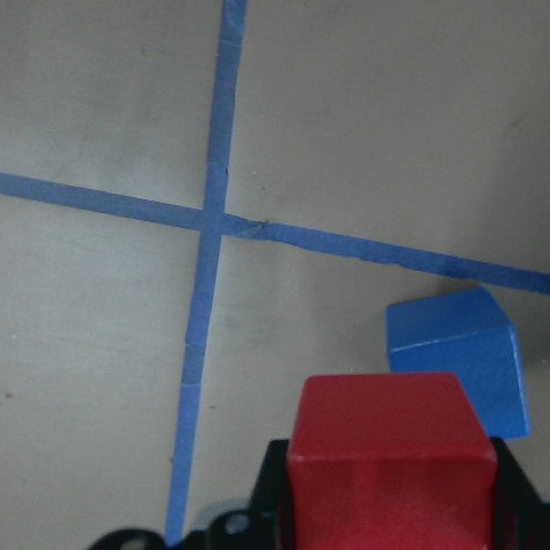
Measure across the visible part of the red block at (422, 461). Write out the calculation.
Physical size: about 4.9 cm
Endpoints: (288, 461), (495, 461)
Size in pixels = 495 - 288 = 207 px
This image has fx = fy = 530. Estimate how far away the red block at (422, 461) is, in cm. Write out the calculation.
Distance from the camera = focal length * physical size / size in pixels = 530 * 4.9 / 207 = 12.5 cm
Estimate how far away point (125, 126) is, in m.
0.23
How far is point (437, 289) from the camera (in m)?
0.25
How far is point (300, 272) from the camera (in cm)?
24.7
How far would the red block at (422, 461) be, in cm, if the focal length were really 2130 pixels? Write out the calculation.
Distance from the camera = focal length * physical size / size in pixels = 2130 * 4.9 / 207 = 50.4 cm
